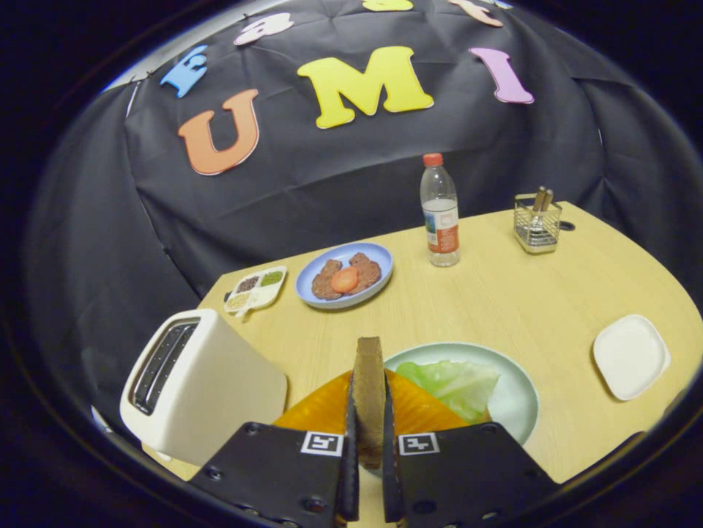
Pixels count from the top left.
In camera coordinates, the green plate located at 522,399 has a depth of 6.1 inches.
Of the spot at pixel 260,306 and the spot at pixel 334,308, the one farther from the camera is the spot at pixel 260,306.
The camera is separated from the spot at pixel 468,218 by 23.1 inches.
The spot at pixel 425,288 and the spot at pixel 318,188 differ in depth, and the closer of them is the spot at pixel 425,288.
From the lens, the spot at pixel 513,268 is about 14.3 inches away.
